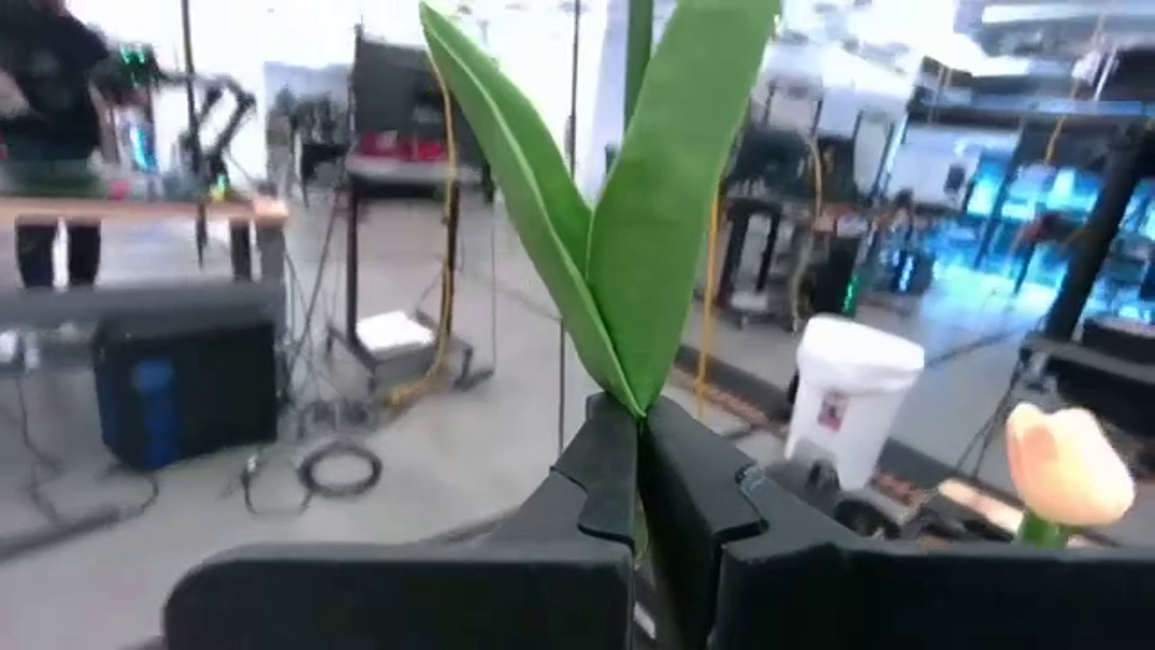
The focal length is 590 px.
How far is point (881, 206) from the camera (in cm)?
484.7
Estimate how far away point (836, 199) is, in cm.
439.5
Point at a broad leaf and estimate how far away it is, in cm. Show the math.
Location: (652, 215)
Opposite edges: (611, 174), (710, 204)
Apparent size = √((710 − 611)² + (204 − 174)²) = 103 px
True size ≈ 1.7 cm
Distance from the camera = focal length × true size / apparent size = 590 × 1.7 / 103 = 9.7 cm
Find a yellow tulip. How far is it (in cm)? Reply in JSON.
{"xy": [1072, 479], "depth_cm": 22.6}
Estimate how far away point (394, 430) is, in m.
2.389
